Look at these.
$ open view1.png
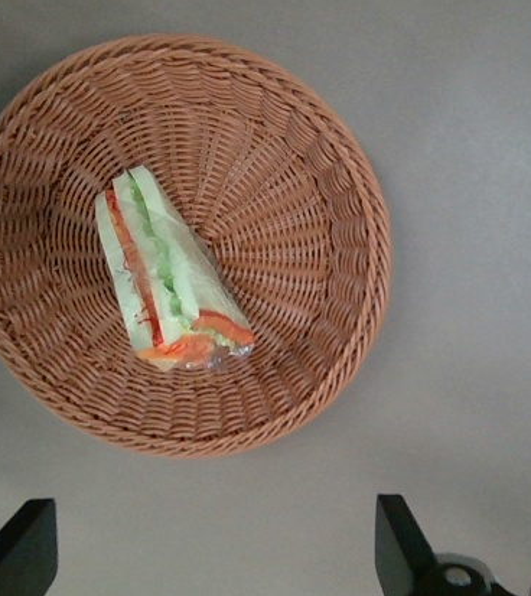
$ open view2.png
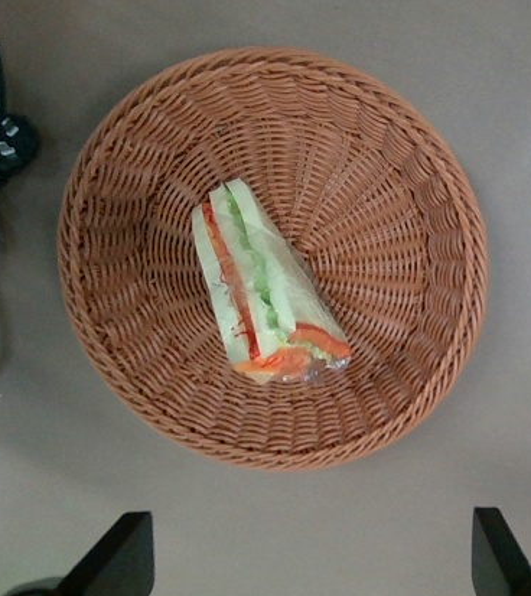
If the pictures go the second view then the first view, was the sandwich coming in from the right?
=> Yes
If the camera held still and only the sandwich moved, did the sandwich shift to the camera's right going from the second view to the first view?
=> No
